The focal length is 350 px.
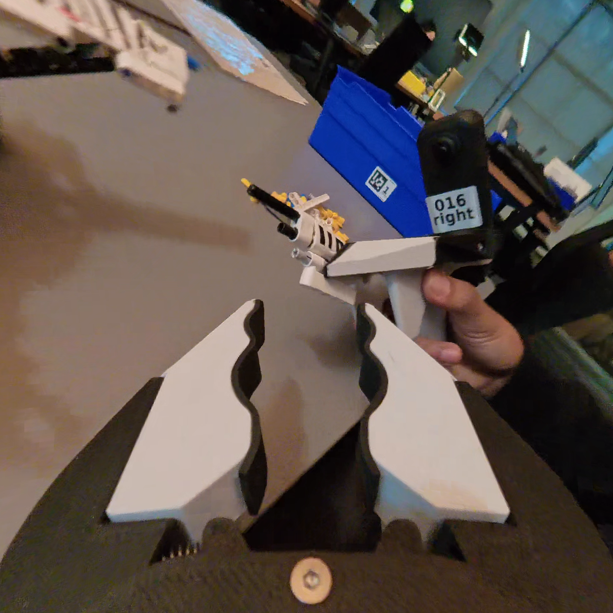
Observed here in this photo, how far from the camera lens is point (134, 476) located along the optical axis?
0.218ft

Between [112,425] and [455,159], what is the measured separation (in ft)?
0.887

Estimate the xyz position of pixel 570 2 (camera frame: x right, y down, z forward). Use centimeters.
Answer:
(349.5, -392.9, 495.4)

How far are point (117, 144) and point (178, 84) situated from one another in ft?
0.427

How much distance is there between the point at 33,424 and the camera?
5.31 inches

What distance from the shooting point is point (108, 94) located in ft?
1.097

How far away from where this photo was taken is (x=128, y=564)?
0.052m

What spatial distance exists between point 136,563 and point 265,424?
0.139 m

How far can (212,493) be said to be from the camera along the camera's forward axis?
63mm

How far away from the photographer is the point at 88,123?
0.944 feet

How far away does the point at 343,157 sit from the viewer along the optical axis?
54.5 centimetres

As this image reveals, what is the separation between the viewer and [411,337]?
0.670ft

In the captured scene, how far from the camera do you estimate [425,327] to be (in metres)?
0.238

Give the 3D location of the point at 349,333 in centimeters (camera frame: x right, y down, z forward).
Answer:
(3.7, 2.5, 29.1)

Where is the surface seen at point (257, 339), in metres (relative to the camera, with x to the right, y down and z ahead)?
(-0.015, 0.011, 0.110)
